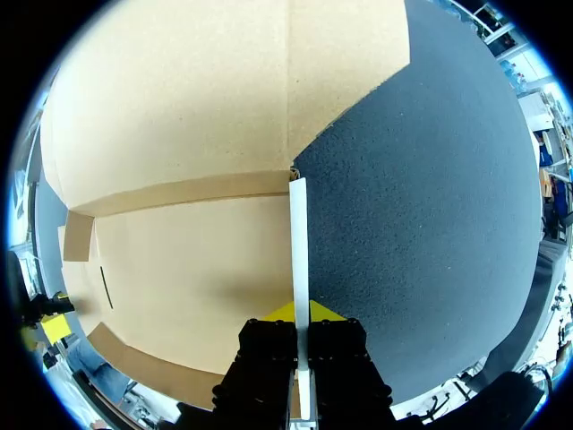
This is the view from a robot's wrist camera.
> How far is point <167, 351> located from point <423, 200>?
[a] 6.0cm [b] 11.6cm [c] 3.1cm [d] 22.5cm
[d] 22.5cm
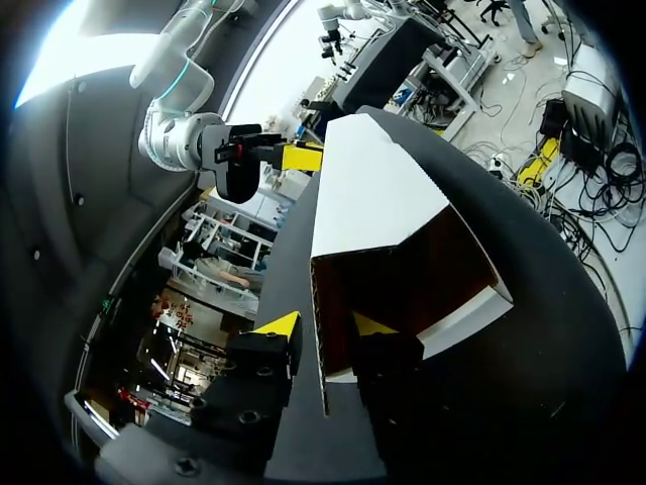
> How far is point <232, 227> located from point <401, 67>?
[a] 652.6cm [b] 367.2cm
[b] 367.2cm
